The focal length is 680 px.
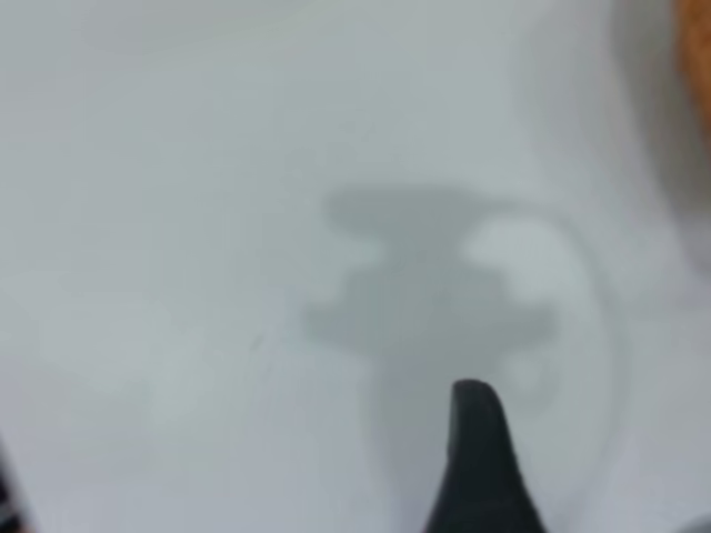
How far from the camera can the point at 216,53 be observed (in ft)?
1.48

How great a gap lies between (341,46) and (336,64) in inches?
0.48

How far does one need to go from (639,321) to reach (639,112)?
132mm

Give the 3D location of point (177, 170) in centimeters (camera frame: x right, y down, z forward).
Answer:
(-12.5, -7.0, 46.0)

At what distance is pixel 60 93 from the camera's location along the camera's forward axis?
0.46 metres

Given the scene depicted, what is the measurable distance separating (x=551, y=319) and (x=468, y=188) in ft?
0.33

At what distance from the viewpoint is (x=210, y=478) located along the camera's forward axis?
48.1 centimetres

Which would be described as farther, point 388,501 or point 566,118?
point 388,501

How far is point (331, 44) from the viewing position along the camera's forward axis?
442mm

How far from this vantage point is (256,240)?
0.46 metres

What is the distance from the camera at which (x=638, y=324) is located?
0.44 metres

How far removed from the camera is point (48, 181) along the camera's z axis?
47.0 centimetres

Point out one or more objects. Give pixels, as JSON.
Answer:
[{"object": "basket", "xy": [700, 50]}]

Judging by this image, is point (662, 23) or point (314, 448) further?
point (314, 448)

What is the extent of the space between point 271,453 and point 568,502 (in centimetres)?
20.3

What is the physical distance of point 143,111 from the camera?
0.46m

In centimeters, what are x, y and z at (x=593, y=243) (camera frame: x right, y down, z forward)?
(14.8, -2.0, 43.9)
